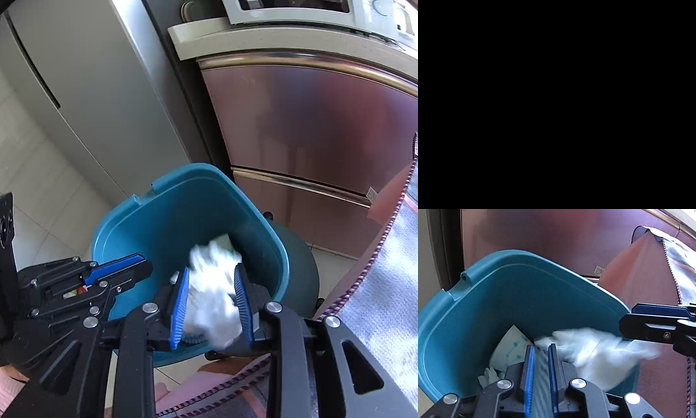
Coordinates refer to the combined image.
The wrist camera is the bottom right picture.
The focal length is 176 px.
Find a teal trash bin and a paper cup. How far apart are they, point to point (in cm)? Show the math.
Teal trash bin: at (459, 337), depth ≈ 17.4 cm
Paper cup: at (510, 352), depth ≈ 24.7 cm
Offset in the image plane ≈ 5.5 cm
Depth offset = 24.7 − 17.4 = 7.3 cm
Distance = √(offset in the image plane² + depth offset²) = √(5.5² + 7.3²) = 9.1 cm
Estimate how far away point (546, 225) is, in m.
0.411
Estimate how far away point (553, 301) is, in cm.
22.2
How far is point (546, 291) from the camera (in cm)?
21.7
